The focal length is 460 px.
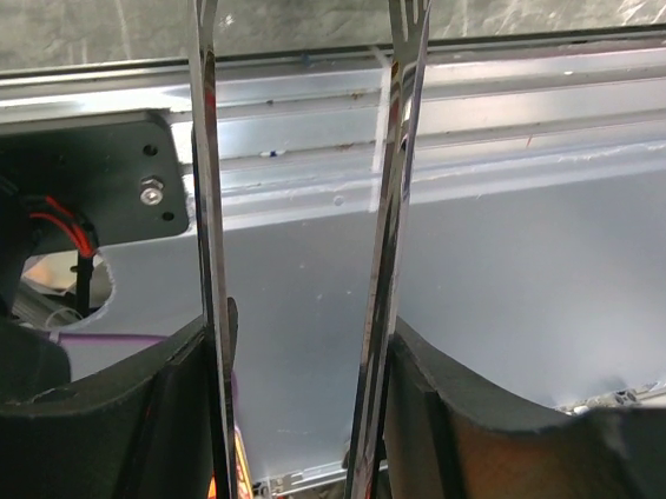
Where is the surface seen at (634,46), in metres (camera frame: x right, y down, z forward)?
(0.164, -0.110, 0.254)

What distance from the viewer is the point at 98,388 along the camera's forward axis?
7.7 centimetres

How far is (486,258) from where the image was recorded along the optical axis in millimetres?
350

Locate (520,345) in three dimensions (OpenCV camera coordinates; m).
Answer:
(0.190, 0.097, 0.467)

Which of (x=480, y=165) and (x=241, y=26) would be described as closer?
(x=241, y=26)

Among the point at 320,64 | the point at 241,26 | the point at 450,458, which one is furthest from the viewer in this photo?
the point at 320,64

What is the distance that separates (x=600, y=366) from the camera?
1.871 feet

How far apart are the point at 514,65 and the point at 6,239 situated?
25.3cm

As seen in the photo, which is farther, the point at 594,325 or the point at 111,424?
the point at 594,325

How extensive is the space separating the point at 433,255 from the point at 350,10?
181 millimetres

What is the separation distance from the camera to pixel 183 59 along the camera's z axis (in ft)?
0.66

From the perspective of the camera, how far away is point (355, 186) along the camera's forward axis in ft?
0.88

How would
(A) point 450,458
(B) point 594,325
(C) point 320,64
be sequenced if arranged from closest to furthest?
(A) point 450,458
(C) point 320,64
(B) point 594,325

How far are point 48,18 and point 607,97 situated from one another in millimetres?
287

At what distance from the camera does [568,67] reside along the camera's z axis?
25.1 cm

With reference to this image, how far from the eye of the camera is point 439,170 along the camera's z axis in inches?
10.93

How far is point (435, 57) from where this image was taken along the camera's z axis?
0.23m

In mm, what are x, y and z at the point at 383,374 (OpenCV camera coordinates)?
(13, 33, 121)

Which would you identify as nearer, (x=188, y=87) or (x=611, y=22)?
(x=188, y=87)

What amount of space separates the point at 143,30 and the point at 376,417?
17.4 centimetres

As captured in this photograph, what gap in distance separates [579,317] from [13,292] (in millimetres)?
466

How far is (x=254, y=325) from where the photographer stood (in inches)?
13.17

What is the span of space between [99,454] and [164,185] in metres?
0.19
